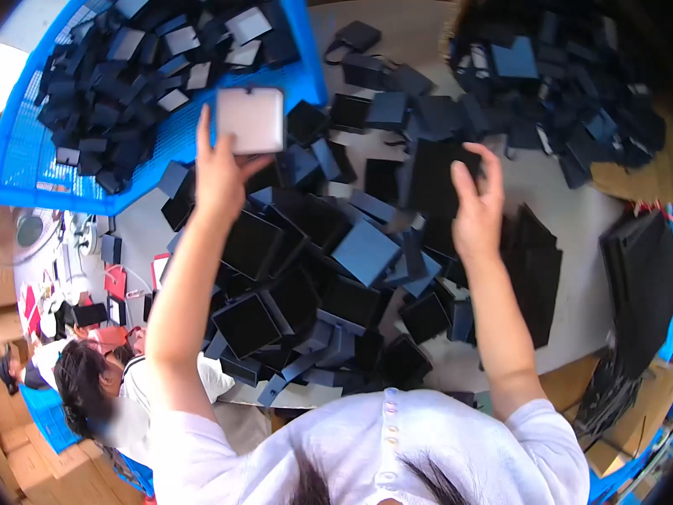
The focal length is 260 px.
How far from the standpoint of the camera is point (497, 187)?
0.25 m

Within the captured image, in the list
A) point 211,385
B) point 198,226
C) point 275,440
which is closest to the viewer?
point 275,440

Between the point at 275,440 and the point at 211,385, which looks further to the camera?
the point at 211,385

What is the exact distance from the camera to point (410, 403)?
0.27 m

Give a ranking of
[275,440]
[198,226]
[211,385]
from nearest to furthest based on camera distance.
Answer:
1. [275,440]
2. [198,226]
3. [211,385]

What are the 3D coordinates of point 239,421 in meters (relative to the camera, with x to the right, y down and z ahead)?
(-0.296, 0.516, 0.636)

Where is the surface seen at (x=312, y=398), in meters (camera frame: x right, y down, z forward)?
(-0.058, 0.364, 0.575)

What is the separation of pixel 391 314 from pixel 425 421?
34.9 centimetres

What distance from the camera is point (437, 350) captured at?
0.55 metres

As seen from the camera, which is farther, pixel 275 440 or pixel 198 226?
pixel 198 226

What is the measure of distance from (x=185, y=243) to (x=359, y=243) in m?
0.28

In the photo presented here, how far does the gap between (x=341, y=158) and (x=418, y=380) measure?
533 millimetres

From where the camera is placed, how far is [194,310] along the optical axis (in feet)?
0.90

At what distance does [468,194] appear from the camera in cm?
25.3

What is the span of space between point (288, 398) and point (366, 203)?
0.56 meters

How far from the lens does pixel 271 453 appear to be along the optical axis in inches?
7.71

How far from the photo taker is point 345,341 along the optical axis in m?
0.42

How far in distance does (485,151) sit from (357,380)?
1.527 feet

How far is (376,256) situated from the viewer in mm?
426

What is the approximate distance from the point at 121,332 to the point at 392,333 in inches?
35.32

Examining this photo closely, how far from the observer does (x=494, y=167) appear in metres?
0.25

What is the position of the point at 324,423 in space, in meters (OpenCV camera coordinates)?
(-0.013, 0.182, 0.236)
